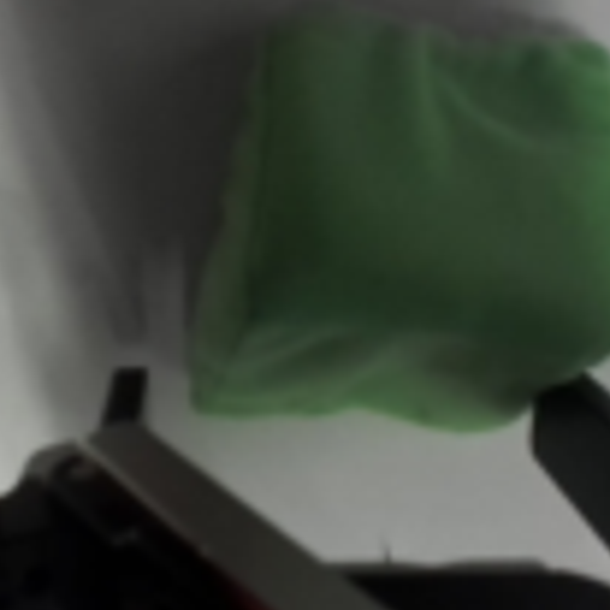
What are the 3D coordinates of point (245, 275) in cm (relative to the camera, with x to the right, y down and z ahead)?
(-1.0, -0.5, 12.4)

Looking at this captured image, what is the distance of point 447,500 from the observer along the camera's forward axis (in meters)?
0.198

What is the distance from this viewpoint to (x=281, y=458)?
186 mm

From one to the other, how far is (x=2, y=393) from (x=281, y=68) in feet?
0.342

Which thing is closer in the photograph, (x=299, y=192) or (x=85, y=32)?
(x=299, y=192)

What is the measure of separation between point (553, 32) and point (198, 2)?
0.074m

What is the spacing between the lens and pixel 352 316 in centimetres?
12.3

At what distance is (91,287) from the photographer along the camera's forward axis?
0.530ft

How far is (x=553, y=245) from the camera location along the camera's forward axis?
0.423 feet

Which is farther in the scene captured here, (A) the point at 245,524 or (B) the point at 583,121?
(B) the point at 583,121

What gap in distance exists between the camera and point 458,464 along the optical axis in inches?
7.64

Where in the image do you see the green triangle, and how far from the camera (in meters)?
(423, 216), 0.123 meters

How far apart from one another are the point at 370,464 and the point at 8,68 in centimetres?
12.9

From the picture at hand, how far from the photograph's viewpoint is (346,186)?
4.75 inches

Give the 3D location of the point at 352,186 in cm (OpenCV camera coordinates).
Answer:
(0.8, -2.0, 12.1)

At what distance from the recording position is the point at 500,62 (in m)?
0.140

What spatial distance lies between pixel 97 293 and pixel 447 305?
0.081 m

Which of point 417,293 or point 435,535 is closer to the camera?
point 417,293
